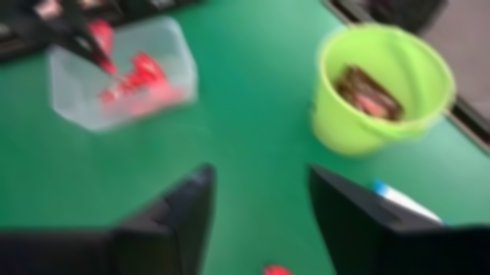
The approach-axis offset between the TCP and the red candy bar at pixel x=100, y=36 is 226 millimeters.
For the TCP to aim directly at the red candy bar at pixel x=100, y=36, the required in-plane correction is 185 millimeters to the left and 65 millimeters up.
